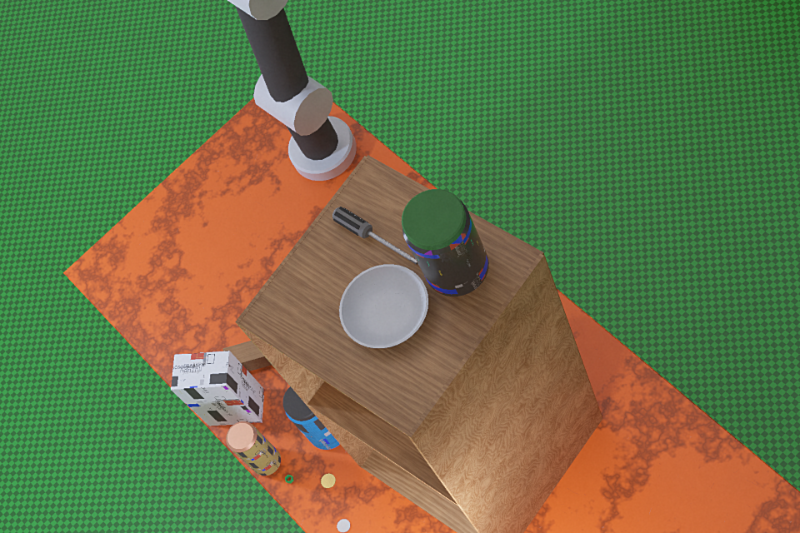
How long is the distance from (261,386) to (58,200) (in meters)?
1.49

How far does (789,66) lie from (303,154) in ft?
4.48

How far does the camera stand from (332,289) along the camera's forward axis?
1.89 meters

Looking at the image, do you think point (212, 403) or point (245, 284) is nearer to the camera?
point (212, 403)

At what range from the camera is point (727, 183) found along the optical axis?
3357 mm

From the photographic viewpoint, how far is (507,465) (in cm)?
210.3

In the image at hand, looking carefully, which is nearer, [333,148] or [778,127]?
[333,148]

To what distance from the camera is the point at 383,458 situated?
2.42 m

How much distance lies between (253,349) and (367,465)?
0.30 metres

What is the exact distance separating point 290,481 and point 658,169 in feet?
4.55

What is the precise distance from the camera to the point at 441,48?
146.56 inches

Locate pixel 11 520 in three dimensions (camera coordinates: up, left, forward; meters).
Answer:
(-0.600, 0.920, 3.434)

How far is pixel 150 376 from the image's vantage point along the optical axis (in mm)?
3511

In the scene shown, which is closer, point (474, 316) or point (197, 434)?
point (474, 316)

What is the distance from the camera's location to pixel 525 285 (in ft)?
6.02

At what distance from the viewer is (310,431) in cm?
237.7

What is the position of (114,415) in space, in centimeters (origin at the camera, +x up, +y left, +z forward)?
(-36.0, 68.6, 348.8)
